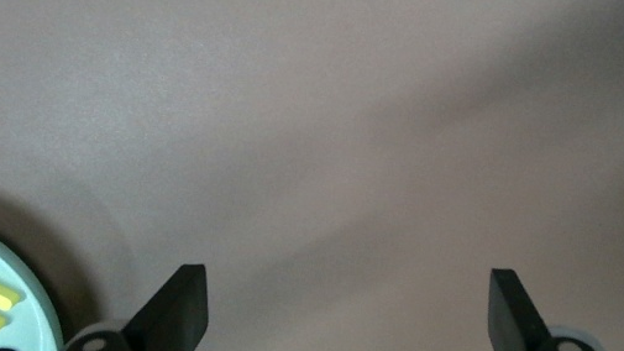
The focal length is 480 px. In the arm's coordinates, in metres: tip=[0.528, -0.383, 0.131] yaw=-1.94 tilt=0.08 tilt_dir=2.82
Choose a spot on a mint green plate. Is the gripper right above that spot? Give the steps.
Mint green plate: pixel (31, 331)
Where the gripper would land: (362, 173)
Gap right in the picture ≈ -0.220 m
Gap up in the picture ≈ -0.103 m
Picture right, in the arm's axes = (cos(yaw), sin(yaw)) = (cos(-1.94), sin(-1.94)) = (-0.361, -0.933)
Picture up, in the arm's axes = (-sin(yaw), cos(yaw)) = (0.933, -0.361)
Move = gap right × picture right + gap up × picture up = -0.220 × (-0.361, -0.933) + (-0.103) × (0.933, -0.361) = (-0.017, 0.242) m
New position = tip + move = (0.528, -0.383) + (-0.017, 0.242) = (0.511, -0.141) m
Length of the move = √((-0.017)² + 0.242²) = 0.243 m
Lined up (within 0.02 m)? 0.243 ≥ 0.02, so no
